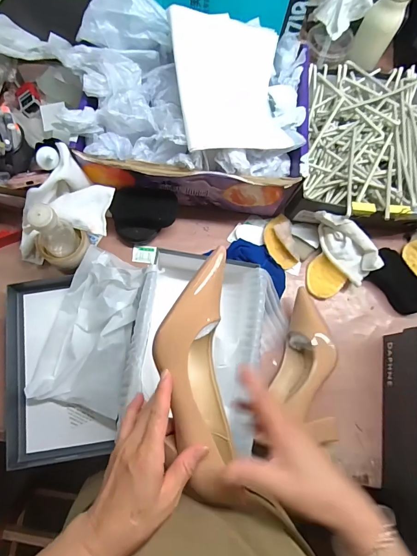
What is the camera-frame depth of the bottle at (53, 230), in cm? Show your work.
Edge pixels: (28, 210), (73, 252)
True size across the view ≈ 10.5 cm
Size in pixels = √((73 - 28)² + (252 - 210)²) = 62 px
Focal length ≈ 330 px
Distance from the camera = focal length · true size / size in pixels = 330 · 10.5 / 62 = 55.9 cm
